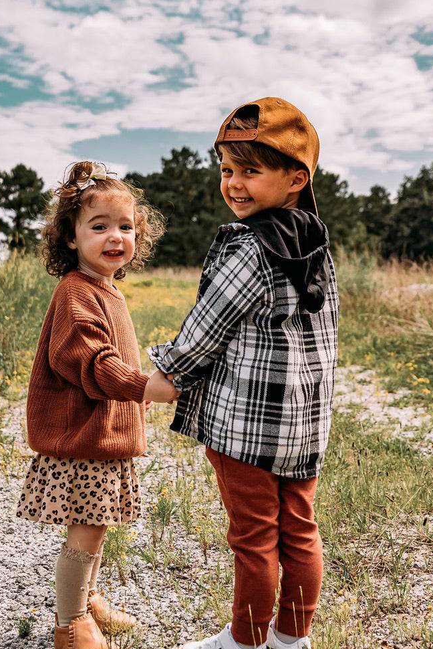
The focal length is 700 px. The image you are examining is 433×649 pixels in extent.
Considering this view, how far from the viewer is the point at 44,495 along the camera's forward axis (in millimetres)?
2484

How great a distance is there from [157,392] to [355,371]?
21.0ft

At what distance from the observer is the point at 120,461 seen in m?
2.63

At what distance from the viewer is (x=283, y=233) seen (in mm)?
2294

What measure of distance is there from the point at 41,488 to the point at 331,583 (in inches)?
58.7

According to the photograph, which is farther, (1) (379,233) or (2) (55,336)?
(1) (379,233)

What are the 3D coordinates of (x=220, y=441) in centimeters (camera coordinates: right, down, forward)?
(1, 38, 230)

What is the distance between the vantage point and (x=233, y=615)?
2445 millimetres

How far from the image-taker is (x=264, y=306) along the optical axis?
229 centimetres

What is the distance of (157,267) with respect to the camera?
39765 millimetres

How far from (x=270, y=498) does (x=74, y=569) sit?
30.8 inches

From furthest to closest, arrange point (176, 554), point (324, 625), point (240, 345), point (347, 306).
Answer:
1. point (347, 306)
2. point (176, 554)
3. point (324, 625)
4. point (240, 345)

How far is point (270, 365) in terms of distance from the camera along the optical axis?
7.51ft

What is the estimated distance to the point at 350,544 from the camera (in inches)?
141

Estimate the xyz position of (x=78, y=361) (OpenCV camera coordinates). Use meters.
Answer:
(-0.46, 0.12, 2.34)

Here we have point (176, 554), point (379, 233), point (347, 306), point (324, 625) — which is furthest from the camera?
point (379, 233)

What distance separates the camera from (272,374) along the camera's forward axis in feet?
7.52

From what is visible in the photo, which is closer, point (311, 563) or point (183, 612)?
point (311, 563)

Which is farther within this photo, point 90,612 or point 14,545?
point 14,545

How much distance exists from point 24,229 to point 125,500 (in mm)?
11439

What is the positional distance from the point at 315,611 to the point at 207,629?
451 mm

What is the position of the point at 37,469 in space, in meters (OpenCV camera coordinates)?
(-0.64, 0.52, 2.54)

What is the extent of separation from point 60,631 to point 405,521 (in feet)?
6.62
